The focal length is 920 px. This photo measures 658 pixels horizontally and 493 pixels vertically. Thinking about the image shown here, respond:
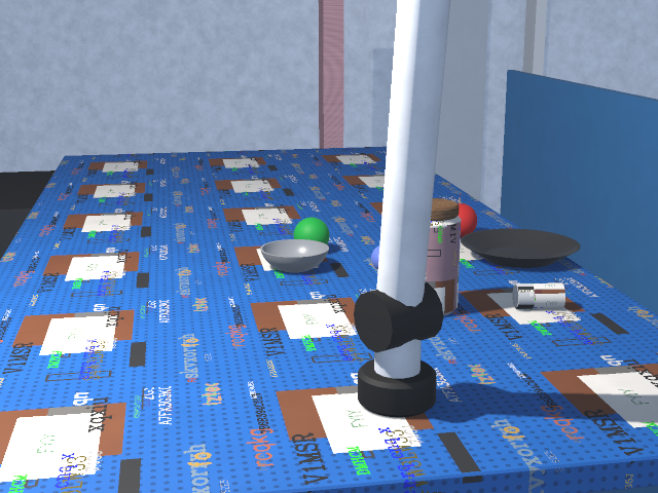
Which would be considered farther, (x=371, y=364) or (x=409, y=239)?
(x=371, y=364)

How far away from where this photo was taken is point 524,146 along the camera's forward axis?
2.400m

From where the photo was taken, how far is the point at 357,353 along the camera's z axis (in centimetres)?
103.7

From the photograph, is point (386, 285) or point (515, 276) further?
point (515, 276)

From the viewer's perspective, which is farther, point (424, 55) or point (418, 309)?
point (418, 309)

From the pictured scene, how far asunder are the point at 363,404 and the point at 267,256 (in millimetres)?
471

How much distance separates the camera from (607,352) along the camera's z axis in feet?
3.410

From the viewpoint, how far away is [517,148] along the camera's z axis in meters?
2.450

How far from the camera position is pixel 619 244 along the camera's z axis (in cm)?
191.6

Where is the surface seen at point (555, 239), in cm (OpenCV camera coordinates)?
(36.0, -1.1, 145.3)

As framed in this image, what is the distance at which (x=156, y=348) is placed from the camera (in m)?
1.053

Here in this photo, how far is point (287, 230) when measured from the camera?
1.587 m

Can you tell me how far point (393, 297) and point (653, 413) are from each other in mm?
280

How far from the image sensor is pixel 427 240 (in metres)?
0.853

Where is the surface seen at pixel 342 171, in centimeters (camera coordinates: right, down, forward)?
(3.2, -17.6, 213.2)

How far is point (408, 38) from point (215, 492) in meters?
0.413

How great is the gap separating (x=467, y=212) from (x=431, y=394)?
2.199 feet
